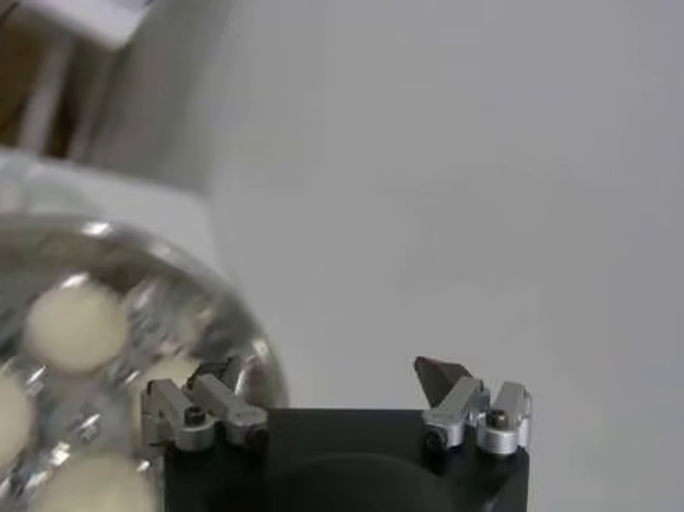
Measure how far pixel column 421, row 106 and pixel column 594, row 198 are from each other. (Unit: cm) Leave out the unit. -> 22.1
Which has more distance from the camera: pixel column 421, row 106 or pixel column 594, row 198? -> pixel column 421, row 106
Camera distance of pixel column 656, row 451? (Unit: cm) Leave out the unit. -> 33.7
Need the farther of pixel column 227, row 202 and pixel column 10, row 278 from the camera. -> pixel column 227, row 202
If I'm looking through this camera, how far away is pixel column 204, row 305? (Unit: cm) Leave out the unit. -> 42.0
